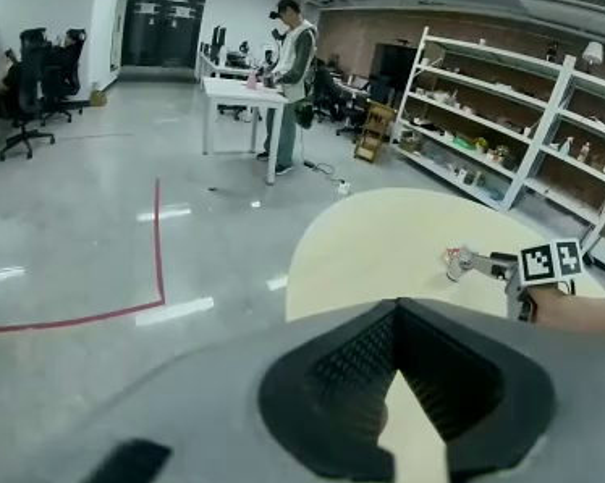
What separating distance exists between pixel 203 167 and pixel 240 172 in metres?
0.355

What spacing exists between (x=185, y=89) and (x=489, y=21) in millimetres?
5823

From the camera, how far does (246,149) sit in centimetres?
275.4

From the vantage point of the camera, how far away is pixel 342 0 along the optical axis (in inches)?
156.92

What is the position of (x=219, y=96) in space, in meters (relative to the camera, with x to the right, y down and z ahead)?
(-0.642, -0.960, 1.567)

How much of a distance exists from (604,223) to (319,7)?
721.8 cm

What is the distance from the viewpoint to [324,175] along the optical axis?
2.503 meters

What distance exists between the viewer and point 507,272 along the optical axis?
0.322m

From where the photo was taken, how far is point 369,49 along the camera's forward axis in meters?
3.868

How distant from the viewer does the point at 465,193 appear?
256.8 centimetres

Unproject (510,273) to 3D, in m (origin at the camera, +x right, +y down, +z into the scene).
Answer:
(0.332, 0.075, 0.315)

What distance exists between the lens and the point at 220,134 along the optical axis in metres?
2.979

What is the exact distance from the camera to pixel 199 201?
1888 mm

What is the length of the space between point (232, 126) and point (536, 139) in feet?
12.377

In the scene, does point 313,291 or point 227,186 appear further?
point 227,186

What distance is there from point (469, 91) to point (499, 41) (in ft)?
2.806

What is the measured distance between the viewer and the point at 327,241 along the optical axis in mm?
578

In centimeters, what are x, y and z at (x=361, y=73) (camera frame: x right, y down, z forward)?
(104.2, -351.3, 424.6)

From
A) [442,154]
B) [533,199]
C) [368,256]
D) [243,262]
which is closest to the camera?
[368,256]

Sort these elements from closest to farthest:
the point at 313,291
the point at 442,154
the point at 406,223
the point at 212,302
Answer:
the point at 313,291 < the point at 406,223 < the point at 212,302 < the point at 442,154

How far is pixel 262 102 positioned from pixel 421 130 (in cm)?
218.4

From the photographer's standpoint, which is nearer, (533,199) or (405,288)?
(405,288)

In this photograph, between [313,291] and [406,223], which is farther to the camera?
[406,223]
